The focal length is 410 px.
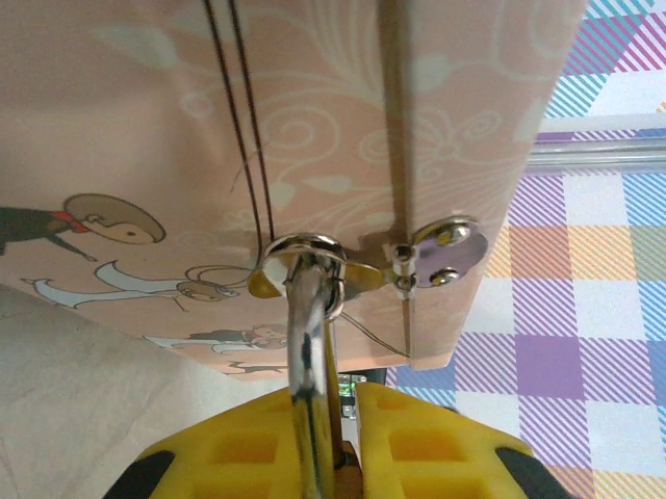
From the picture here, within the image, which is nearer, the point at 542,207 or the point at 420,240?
the point at 420,240

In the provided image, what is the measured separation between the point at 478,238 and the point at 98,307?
0.280 feet

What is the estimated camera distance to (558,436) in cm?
56.2

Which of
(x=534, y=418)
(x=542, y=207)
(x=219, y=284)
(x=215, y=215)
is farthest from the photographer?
(x=542, y=207)

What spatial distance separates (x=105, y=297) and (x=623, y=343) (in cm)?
69.6

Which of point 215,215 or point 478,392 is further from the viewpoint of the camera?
point 478,392

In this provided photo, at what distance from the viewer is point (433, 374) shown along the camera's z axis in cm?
61.9

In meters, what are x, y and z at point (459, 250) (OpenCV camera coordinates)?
(0.022, 0.000, 0.069)

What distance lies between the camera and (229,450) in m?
0.069

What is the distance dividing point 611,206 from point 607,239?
5.7 centimetres

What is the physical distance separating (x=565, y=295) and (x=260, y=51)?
0.690 m

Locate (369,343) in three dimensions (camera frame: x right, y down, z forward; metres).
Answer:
(0.013, 0.029, 0.127)

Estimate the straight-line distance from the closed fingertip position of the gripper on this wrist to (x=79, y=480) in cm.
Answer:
9.3

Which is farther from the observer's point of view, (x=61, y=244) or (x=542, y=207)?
(x=542, y=207)

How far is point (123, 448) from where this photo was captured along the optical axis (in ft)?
0.476

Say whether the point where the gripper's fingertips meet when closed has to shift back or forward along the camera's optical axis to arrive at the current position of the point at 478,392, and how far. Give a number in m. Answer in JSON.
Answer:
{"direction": "forward", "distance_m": 0.507}

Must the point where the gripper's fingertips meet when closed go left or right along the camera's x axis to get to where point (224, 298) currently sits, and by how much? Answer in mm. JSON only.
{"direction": "left", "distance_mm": 24}

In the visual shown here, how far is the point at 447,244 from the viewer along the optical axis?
0.221ft

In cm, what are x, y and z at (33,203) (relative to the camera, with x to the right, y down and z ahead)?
(-4.4, -0.7, 6.1)

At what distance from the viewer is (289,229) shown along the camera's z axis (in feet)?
0.221

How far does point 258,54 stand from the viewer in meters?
0.043

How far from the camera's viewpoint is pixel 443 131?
0.050m

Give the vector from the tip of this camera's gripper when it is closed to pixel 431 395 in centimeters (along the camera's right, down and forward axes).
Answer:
(15.5, 18.2, 51.7)

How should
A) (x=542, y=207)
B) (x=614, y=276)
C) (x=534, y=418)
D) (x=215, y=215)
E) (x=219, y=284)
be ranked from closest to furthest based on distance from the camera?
(x=215, y=215) → (x=219, y=284) → (x=534, y=418) → (x=614, y=276) → (x=542, y=207)

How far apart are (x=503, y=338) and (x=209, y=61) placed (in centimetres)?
65.5

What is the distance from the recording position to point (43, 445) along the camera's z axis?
0.114m

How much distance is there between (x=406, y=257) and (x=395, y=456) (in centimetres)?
3.2
